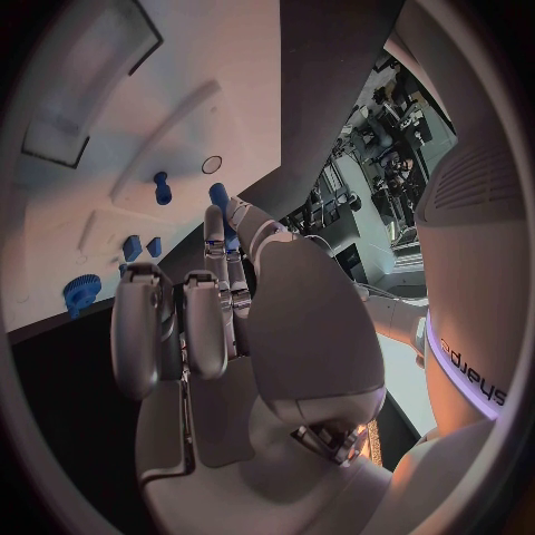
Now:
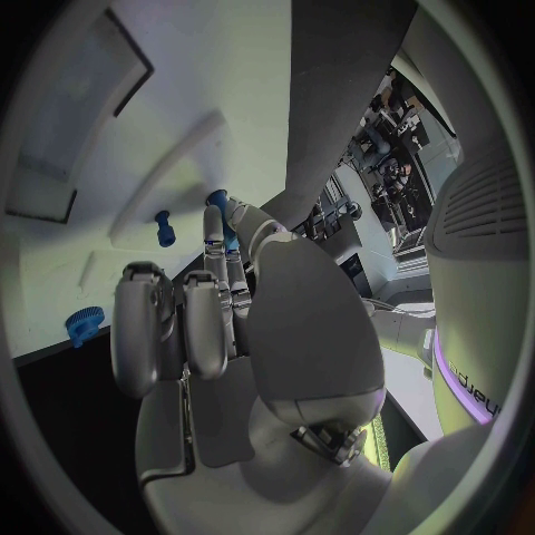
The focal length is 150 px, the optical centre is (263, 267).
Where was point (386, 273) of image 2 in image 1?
[383, 267]
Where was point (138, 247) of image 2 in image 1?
[137, 210]
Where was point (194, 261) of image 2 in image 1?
[191, 234]
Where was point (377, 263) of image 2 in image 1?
[375, 256]
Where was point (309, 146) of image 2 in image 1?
[303, 123]
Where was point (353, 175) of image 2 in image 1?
[354, 166]
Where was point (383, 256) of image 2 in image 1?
[382, 250]
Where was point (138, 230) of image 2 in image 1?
[138, 189]
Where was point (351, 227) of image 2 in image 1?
[350, 218]
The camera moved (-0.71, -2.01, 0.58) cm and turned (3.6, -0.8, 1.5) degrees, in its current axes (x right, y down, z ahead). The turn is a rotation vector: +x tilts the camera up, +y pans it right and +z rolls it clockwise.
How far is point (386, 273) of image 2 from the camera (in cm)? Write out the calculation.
In image 1: (383, 267)
Lens distortion: too large to triangulate
Depth ~ 268.2 cm
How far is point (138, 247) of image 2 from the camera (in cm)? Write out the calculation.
In image 1: (137, 210)
Lens distortion: too large to triangulate
Depth ~ 11.1 cm
